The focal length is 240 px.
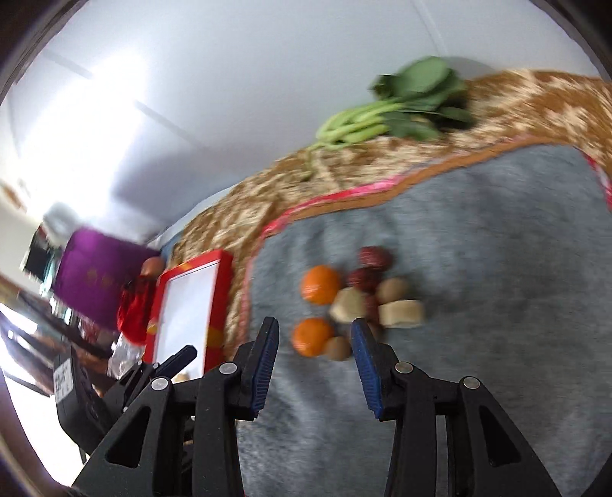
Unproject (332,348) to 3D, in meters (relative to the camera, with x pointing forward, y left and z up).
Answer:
(0.184, -0.018, -0.070)

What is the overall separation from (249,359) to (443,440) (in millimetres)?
141

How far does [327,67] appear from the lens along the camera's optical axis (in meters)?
0.206

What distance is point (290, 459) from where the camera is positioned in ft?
0.553

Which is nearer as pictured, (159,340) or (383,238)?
(383,238)

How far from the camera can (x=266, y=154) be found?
1.191ft

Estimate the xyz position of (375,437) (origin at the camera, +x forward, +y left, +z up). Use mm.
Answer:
(136, -48, -129)

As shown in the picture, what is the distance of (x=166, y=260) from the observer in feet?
1.898

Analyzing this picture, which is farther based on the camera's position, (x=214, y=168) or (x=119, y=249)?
(x=119, y=249)

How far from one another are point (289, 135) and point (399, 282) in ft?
0.909

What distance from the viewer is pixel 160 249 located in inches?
25.28

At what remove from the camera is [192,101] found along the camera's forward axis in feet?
0.834

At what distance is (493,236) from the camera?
134 millimetres

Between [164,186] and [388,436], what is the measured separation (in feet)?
2.004

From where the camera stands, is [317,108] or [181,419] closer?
[181,419]

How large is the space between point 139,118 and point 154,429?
17.71 inches

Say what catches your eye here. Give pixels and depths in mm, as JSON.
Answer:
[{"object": "greens", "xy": [390, 111], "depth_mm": 202}]

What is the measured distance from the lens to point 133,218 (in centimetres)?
63.4
